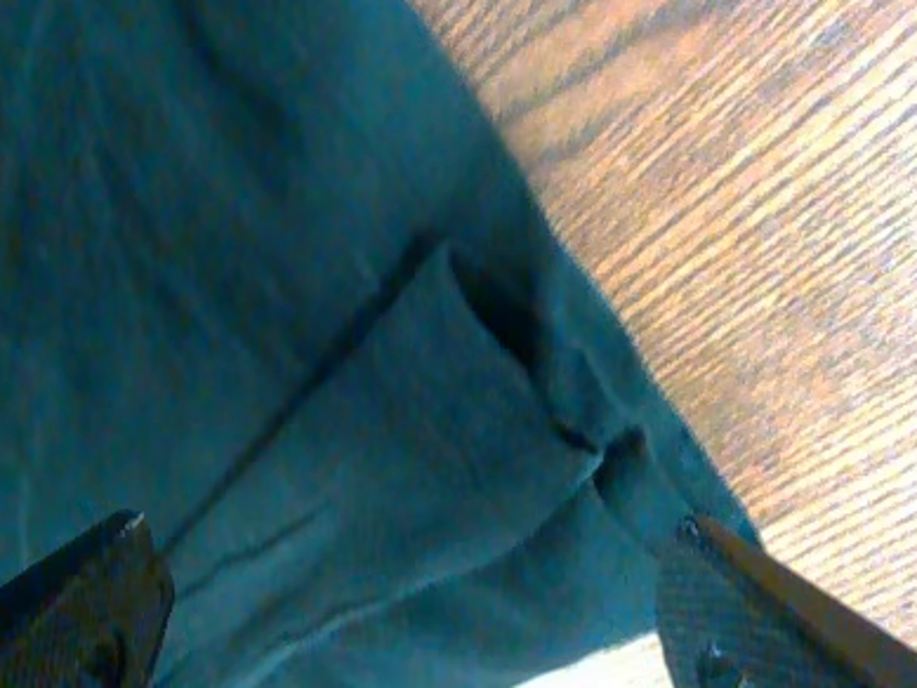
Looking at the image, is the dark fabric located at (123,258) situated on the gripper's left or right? left
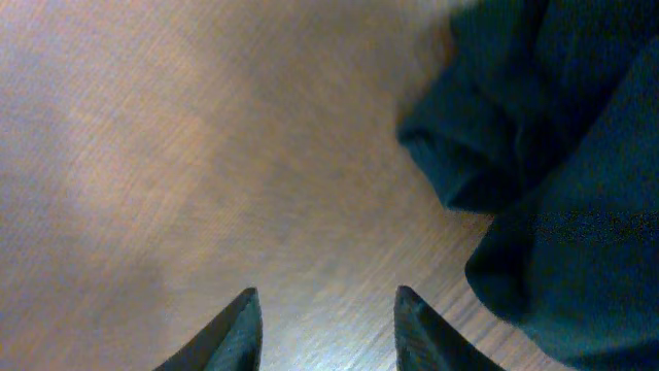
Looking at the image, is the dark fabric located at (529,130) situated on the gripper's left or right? right
